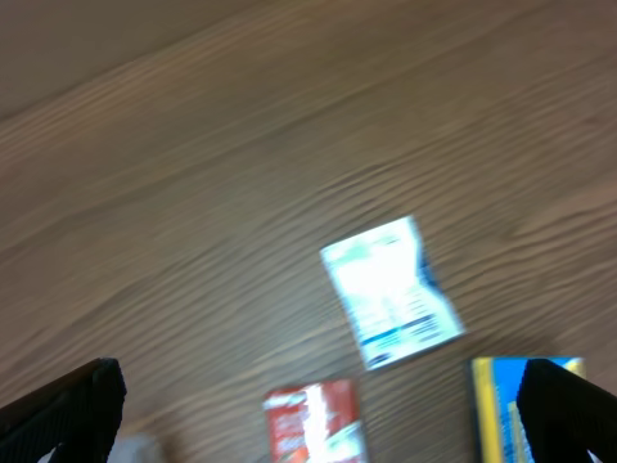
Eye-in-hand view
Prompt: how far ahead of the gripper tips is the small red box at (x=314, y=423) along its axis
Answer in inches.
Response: 6.4 inches

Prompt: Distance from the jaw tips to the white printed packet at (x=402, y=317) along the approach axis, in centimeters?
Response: 20.8 centimeters

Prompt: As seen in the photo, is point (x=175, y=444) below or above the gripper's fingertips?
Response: Below

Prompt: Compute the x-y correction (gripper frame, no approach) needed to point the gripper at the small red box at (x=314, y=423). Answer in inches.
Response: 0.1 inches left, then 8.0 inches down

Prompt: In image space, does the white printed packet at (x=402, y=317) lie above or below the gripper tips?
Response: Above

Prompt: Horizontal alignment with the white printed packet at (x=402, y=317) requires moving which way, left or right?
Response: Right

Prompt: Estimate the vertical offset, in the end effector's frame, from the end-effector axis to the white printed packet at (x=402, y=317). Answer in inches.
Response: 5.3 inches down

